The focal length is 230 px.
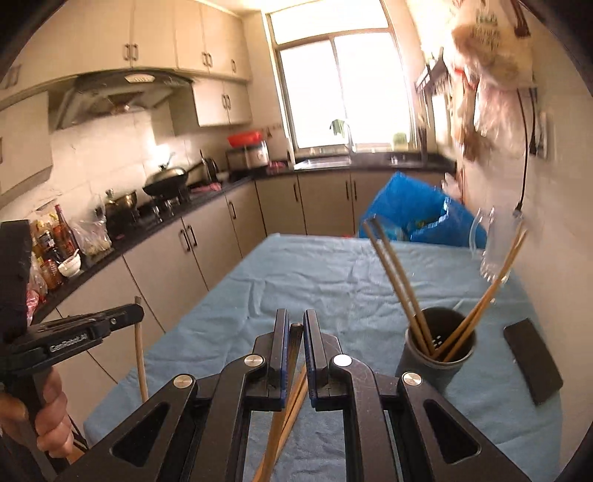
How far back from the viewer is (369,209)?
2.421ft

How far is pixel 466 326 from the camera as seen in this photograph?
0.597ft

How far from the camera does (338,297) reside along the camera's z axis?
412 millimetres

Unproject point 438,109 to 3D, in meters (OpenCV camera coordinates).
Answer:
(1.012, -1.017, 1.078)

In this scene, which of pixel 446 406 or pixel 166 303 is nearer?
pixel 446 406

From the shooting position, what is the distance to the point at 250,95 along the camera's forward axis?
1796mm

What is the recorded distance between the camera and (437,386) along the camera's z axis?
0.578 feet

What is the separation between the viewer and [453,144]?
3.383ft

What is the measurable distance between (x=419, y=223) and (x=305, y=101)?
5.652ft

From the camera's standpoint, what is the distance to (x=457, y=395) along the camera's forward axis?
0.192 m

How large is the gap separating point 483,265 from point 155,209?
4.554ft

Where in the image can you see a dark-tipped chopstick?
(294,345)

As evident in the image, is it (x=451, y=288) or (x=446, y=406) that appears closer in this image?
(x=446, y=406)

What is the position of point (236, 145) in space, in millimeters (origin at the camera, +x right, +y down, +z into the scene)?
(-506, -1006, 1843)

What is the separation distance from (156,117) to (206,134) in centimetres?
58.3

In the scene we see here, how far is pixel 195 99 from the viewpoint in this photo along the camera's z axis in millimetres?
1258

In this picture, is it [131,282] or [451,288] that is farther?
[131,282]

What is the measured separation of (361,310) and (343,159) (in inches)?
62.66

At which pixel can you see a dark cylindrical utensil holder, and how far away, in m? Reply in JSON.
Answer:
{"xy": [437, 352], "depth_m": 0.202}
